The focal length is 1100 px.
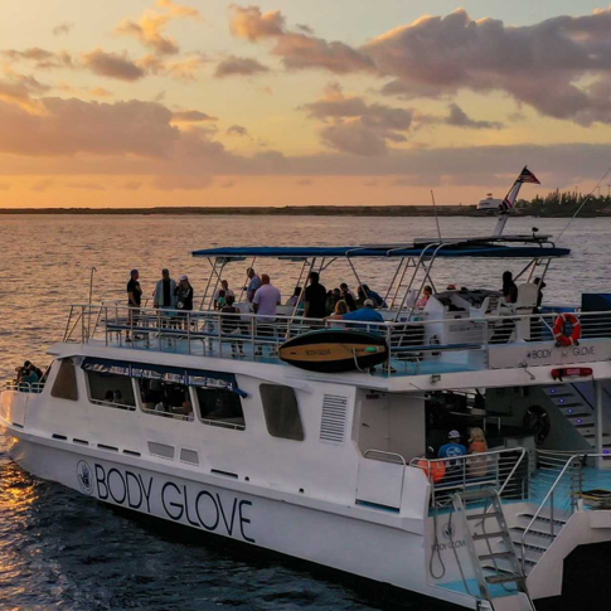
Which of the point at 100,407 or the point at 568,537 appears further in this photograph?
the point at 100,407

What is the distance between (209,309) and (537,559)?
1120 centimetres

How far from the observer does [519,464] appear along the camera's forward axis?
772 inches

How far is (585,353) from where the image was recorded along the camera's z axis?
20.8m

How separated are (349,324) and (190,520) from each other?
5.64 m

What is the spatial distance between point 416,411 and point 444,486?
2.44 m

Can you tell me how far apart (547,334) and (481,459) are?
3243 mm

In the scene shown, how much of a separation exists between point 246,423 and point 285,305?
11.3 ft

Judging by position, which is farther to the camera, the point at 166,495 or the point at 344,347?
the point at 166,495

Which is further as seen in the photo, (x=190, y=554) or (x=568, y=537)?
(x=190, y=554)

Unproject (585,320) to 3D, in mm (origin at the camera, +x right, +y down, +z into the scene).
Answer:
(5147, 269, 21096)

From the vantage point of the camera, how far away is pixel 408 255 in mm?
21746

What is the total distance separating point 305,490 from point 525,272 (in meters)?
6.24

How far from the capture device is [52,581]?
20.3 meters

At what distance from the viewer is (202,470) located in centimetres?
2201

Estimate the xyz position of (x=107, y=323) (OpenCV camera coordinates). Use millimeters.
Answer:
(-4614, 423, 25439)

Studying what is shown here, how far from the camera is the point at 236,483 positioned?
21206 millimetres

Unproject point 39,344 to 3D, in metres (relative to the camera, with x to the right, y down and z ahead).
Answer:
(-13.22, 1.98, 54.00)

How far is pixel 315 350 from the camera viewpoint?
19.5 metres

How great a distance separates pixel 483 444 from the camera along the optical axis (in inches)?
745

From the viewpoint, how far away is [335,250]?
21869mm
